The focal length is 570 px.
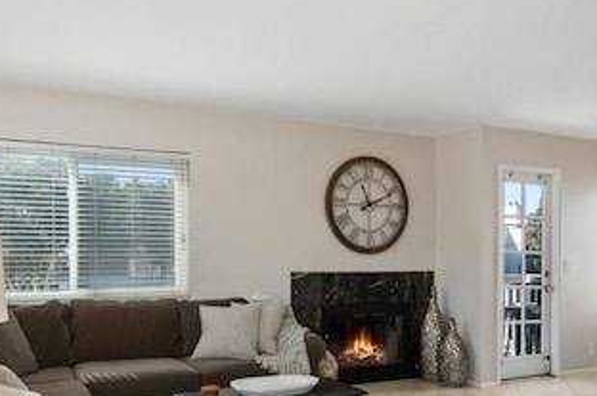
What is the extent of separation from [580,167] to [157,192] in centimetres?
431

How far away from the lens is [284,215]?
17.0 ft

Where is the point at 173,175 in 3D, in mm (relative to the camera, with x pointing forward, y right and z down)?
(4764, -1037, -169)

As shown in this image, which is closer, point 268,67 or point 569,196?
point 268,67

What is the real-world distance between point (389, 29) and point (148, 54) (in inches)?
57.5

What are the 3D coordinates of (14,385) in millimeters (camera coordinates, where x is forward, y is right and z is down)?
(2076, -1084, 716)

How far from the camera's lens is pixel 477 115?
205 inches

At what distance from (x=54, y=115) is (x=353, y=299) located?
118 inches

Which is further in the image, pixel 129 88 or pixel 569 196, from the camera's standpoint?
pixel 569 196

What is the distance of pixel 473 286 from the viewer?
214 inches

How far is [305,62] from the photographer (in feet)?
12.6

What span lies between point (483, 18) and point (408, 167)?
9.12 feet

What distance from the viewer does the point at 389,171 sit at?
577 centimetres

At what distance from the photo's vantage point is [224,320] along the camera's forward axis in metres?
4.23

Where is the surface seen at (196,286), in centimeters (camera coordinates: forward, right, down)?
(469, -85, 74)

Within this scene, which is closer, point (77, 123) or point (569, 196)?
point (77, 123)

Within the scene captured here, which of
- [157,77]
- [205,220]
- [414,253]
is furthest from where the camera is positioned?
[414,253]

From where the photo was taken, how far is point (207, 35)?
338 cm

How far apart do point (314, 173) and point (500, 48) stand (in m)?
2.16

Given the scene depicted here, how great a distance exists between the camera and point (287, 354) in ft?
13.6

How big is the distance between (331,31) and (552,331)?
161 inches

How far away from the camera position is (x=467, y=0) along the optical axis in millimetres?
2991

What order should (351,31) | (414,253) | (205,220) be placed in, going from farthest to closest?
(414,253)
(205,220)
(351,31)
